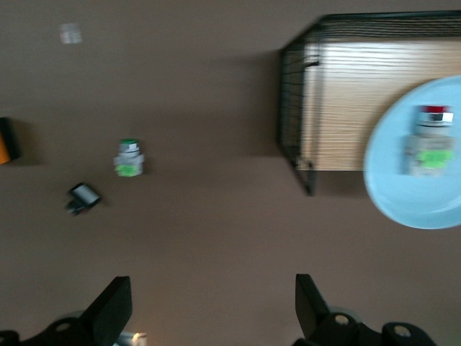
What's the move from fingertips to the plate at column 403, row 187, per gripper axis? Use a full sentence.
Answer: For the jaws to reach the plate at column 403, row 187, they need to travel 22.8 cm to the right, 3.1 cm up and 19.4 cm forward.
